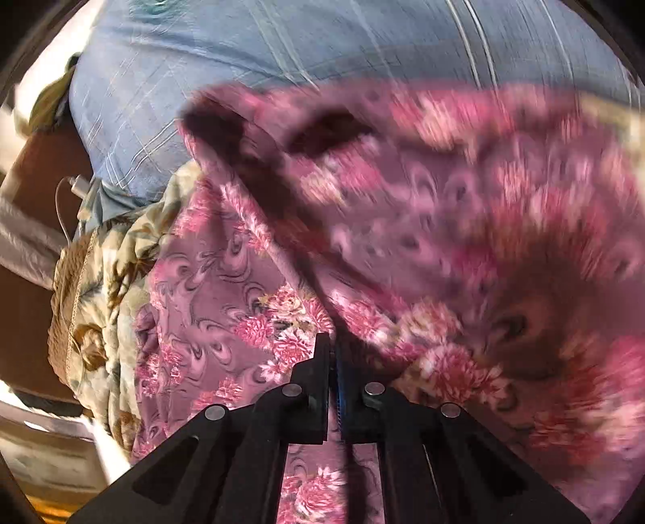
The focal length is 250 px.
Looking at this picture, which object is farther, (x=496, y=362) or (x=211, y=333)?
(x=211, y=333)

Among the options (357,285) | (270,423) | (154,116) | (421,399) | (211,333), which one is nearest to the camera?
(270,423)

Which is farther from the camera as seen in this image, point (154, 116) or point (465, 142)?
point (154, 116)

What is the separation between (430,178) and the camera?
4.61 inches

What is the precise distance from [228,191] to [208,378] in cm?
12.1

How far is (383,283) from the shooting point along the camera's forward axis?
0.11 m

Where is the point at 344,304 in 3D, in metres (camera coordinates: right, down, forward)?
(0.008, 0.013, 0.114)

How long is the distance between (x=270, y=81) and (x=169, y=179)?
0.23 meters

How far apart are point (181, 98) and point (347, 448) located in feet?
1.14

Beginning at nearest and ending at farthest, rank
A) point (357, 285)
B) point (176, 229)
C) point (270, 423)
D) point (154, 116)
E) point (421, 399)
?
point (270, 423) → point (421, 399) → point (357, 285) → point (176, 229) → point (154, 116)

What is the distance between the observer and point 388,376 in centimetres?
10.2

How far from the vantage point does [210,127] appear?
139 millimetres

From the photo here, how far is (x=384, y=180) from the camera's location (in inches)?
5.13

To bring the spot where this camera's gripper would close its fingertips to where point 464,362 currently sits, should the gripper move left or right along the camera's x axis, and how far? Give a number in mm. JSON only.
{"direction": "right", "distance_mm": 56}

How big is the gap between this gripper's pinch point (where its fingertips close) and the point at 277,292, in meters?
0.04

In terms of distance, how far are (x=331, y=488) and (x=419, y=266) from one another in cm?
11.7

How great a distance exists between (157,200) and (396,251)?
418mm

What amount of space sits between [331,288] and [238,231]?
76mm

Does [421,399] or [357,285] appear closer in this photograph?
[421,399]

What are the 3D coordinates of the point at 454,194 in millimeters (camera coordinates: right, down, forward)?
(64, -41, 108)

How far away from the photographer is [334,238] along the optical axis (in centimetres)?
13.3

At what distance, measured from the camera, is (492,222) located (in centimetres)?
9.5

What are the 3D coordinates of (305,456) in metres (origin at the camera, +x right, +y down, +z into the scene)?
(-0.011, 0.092, 0.101)

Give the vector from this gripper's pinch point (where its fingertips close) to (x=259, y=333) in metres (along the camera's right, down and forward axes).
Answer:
(-0.038, -0.005, 0.001)

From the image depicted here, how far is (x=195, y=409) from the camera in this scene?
14.0 centimetres

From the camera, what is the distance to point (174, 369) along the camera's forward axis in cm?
16.0

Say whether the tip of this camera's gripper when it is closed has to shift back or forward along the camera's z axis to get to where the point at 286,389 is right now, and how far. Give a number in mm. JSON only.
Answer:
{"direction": "back", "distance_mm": 53}
